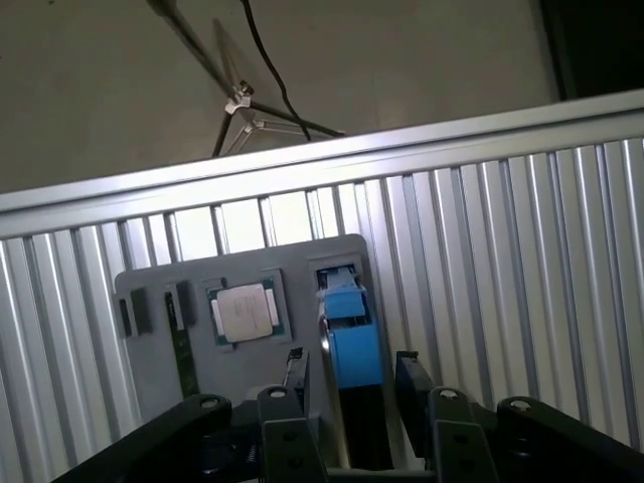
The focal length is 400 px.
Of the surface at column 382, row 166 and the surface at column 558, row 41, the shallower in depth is the surface at column 382, row 166.
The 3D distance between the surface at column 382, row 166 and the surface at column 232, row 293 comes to 0.156 m.
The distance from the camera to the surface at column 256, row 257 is 0.318 m.
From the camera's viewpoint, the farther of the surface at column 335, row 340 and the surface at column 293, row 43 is the surface at column 293, row 43.
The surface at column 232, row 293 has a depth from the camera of 0.305 m.
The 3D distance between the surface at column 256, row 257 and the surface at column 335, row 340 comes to 0.161 m.
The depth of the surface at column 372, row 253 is 0.327 m.
